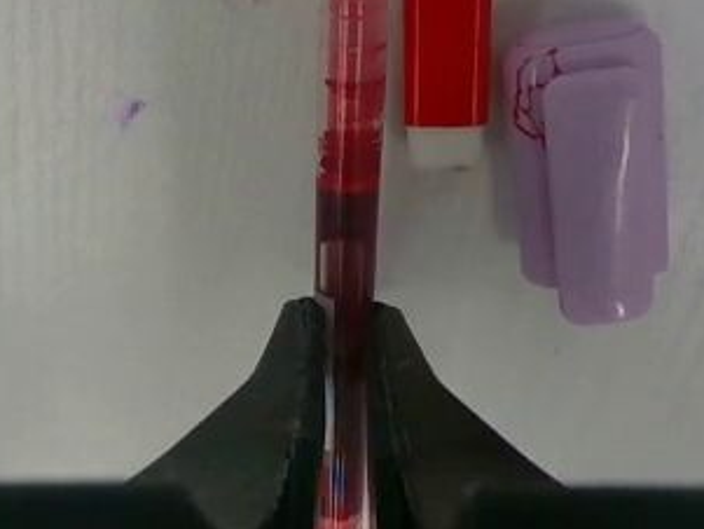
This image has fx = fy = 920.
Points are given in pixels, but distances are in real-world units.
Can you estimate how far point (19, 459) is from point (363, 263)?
88 mm
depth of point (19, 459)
183 mm
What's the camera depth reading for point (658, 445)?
173 mm
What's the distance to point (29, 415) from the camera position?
178 mm
